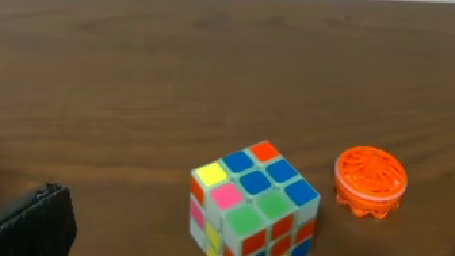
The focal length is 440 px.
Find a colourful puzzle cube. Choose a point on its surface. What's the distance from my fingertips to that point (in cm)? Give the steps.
Where the fingertips would meet: pixel (274, 224), depth ~ 9.5 cm
Colourful puzzle cube: pixel (253, 199), depth ~ 24.2 cm
Ahead = object depth - fingertip depth = 24.2 - 9.5 = 14.7 cm
Right of the fingertips ~ -1.1 cm
Down from the fingertips ~ 4.0 cm
Straight-line distance = sqrt(ahead**2 + right**2 + down**2) = sqrt(14.7**2 + (-1.1)**2 + 4.0**2) = 15.3 cm
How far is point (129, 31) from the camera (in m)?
0.495
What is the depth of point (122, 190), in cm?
30.8
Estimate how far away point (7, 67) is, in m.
0.419
